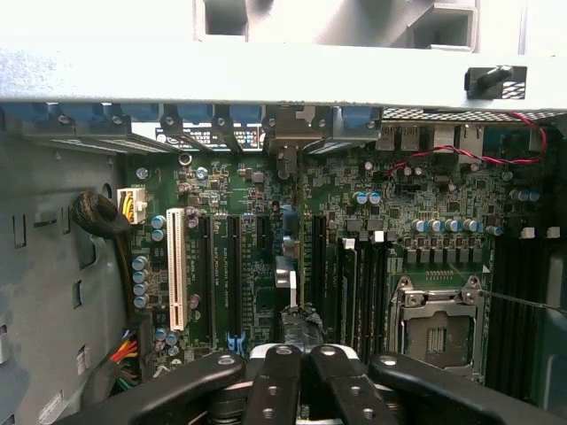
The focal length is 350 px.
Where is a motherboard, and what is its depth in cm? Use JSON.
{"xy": [384, 243], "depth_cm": 25.5}
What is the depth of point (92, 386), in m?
0.20
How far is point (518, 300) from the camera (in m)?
0.24
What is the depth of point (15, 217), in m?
0.15
